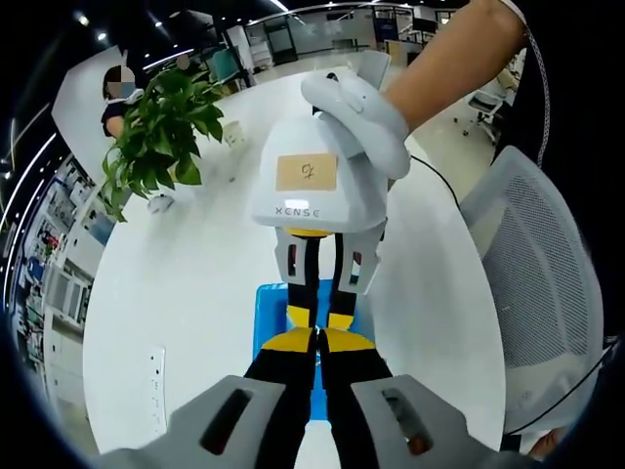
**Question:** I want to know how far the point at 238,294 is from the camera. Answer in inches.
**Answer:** 12.2 in

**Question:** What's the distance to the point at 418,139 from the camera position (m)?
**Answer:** 1.611 m

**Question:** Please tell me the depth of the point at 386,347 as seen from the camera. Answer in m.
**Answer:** 0.227 m

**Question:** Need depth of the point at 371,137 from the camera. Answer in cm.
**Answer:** 7.0 cm

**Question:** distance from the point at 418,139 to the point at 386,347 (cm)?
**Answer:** 193.2 cm

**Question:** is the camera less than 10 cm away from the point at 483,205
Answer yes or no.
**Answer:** no

